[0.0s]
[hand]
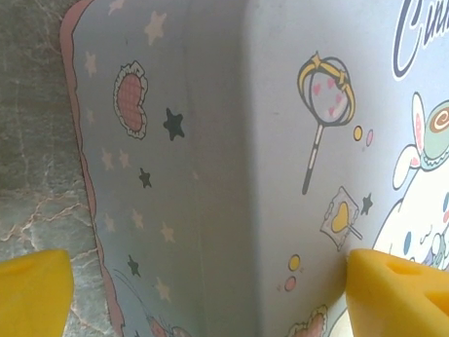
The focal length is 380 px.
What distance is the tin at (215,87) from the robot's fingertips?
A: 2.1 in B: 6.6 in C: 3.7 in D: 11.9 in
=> A
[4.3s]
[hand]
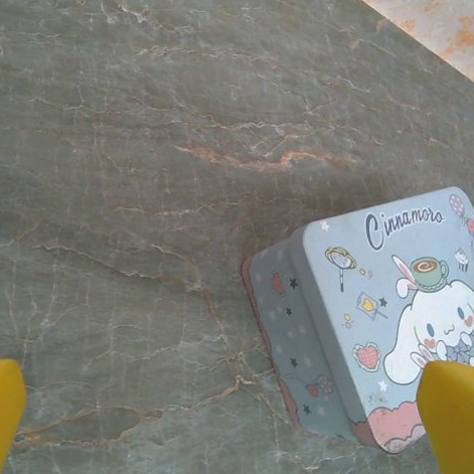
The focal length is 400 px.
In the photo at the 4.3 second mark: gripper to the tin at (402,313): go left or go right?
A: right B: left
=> A
